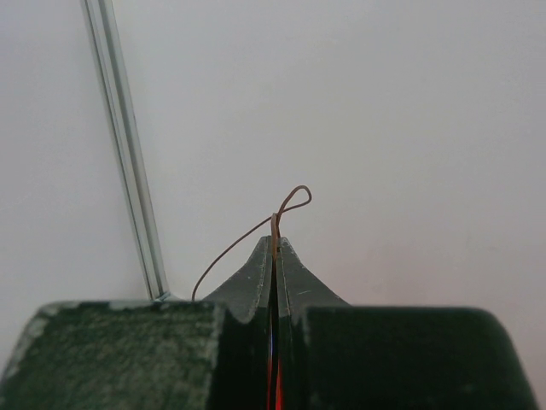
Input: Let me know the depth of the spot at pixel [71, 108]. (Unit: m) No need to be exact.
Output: 0.48 metres
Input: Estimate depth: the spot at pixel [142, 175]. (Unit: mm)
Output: 569 millimetres
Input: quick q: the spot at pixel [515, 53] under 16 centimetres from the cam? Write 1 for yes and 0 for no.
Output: 0
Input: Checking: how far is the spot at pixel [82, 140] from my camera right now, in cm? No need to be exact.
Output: 50 centimetres
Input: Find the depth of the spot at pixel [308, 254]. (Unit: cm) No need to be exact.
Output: 40 centimetres
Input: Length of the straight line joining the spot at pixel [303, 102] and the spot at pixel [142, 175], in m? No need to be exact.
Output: 0.35 metres
